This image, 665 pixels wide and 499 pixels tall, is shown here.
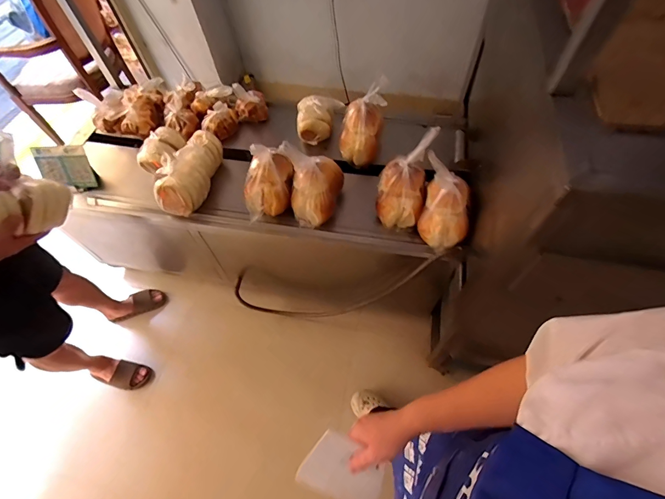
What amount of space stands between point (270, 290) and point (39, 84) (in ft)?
5.850

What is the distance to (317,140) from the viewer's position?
1284mm

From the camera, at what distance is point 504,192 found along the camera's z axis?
0.804m

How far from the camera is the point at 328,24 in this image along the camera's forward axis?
1.899 metres

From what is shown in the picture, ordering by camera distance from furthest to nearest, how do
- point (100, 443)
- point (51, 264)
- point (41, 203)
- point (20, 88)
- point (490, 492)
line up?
point (20, 88), point (100, 443), point (51, 264), point (41, 203), point (490, 492)

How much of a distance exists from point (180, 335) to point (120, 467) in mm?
523

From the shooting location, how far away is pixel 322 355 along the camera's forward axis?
1.459 m

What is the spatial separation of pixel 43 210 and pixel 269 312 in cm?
84.6

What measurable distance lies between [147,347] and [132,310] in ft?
0.582

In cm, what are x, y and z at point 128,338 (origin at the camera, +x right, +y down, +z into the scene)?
(-88.7, 38.9, 146.1)

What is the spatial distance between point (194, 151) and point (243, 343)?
2.644ft

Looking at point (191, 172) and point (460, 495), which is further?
point (191, 172)

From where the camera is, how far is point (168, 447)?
4.354ft

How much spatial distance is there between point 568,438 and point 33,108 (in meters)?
2.653

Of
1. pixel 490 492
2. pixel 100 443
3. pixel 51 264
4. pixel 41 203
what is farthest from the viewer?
pixel 100 443

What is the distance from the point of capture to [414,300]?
1.342 meters

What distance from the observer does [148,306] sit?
5.024 ft

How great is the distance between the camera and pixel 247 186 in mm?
1079

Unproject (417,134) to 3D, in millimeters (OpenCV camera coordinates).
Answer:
(343, -458, 1369)

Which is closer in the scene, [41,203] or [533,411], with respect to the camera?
[533,411]

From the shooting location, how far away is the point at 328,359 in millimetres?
1457

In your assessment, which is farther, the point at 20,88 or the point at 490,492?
the point at 20,88

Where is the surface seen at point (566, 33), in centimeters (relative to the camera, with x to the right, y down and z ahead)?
(45.3, -41.6, 66.6)
